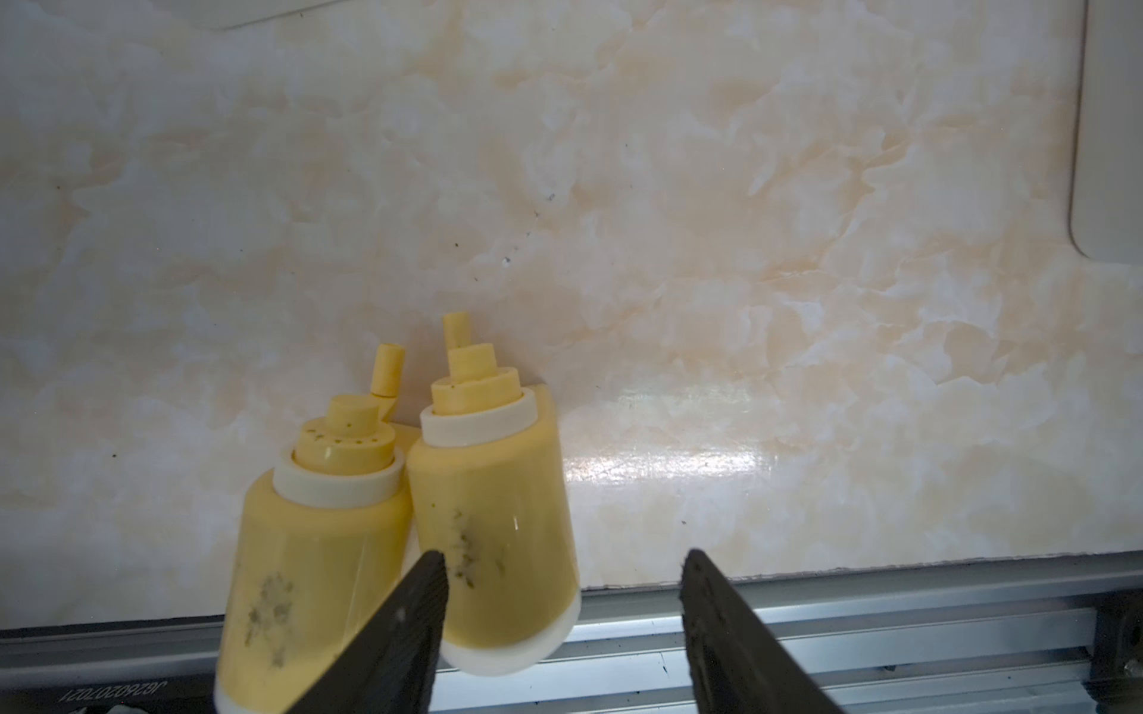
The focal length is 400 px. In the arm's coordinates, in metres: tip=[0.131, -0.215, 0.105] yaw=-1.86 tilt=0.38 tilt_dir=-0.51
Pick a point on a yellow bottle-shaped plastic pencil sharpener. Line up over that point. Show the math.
Yellow bottle-shaped plastic pencil sharpener: pixel (486, 462)
Spot straight below the gripper: (559, 524)
Error right in the image ≈ -0.020 m
Error up in the image ≈ 0.021 m
Image right, in the arm's axes = (cos(yaw), sin(yaw)) = (cos(-1.86), sin(-1.86)) = (-0.285, -0.958)
Image up, in the arm's axes = (-sin(yaw), cos(yaw)) = (0.958, -0.285)
Move = error right · image right + error up · image up = -0.020 · (-0.285, -0.958) + 0.021 · (0.958, -0.285) = (0.026, 0.013) m
Target = tip + move = (0.131, -0.215) + (0.026, 0.013) = (0.157, -0.202) m
Distance to move = √(0.026² + 0.013²) = 0.029 m
Lined up already (within 0.02 m)? 0.029 ≥ 0.02, so no
